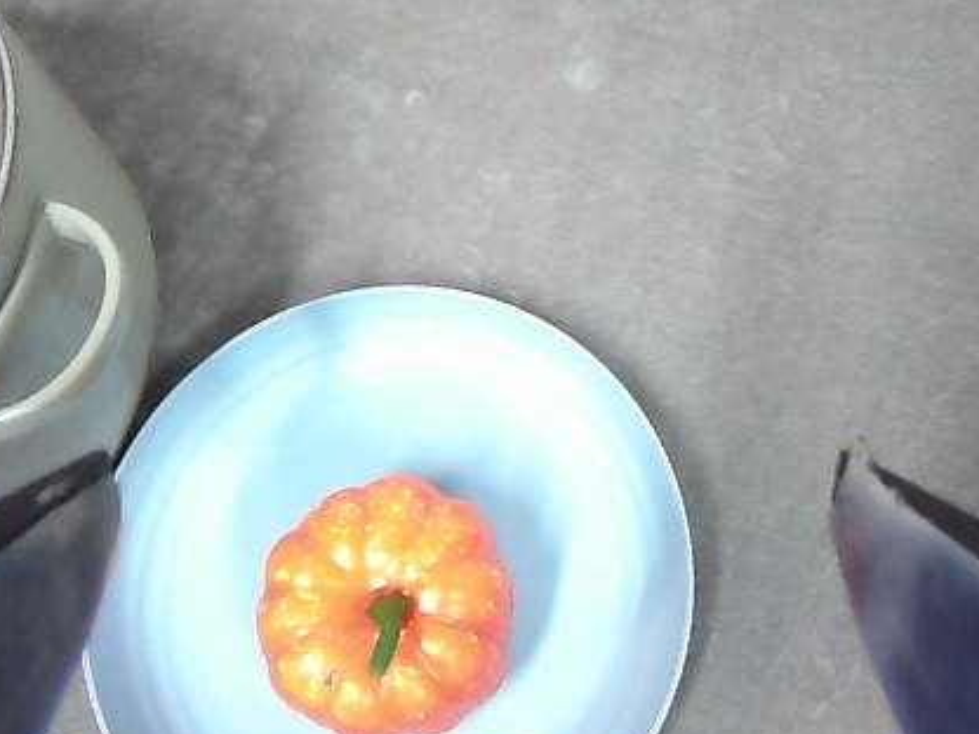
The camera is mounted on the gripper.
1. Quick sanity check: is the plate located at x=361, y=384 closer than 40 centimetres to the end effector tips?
Yes
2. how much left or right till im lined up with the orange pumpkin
2.5 centimetres left
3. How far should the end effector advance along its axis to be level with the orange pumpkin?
About 14.0 centimetres
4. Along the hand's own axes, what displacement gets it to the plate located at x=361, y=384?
4.3 centimetres left, 11.0 centimetres down and 23.9 centimetres forward
